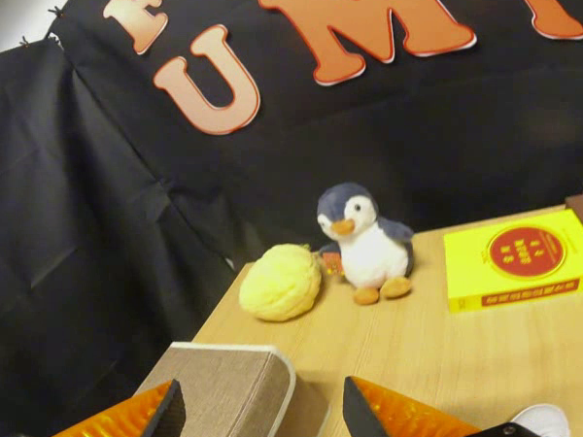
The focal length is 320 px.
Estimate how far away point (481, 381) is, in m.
0.304
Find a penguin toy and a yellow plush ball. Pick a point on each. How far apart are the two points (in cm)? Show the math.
Penguin toy: pixel (364, 244), depth ≈ 51.9 cm
Yellow plush ball: pixel (280, 282), depth ≈ 57.9 cm
Offset in the image plane ≈ 16.0 cm
Depth offset = 57.9 − 51.9 = 6.0 cm
Distance = √(offset in the image plane² + depth offset²) = √(16.0² + 6.0²) = 17.1 cm
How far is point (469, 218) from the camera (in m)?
0.617
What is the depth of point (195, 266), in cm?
113.8
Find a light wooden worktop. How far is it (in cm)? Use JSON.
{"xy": [483, 359], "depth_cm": 32.8}
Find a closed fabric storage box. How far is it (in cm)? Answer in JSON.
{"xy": [228, 432], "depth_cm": 25.0}
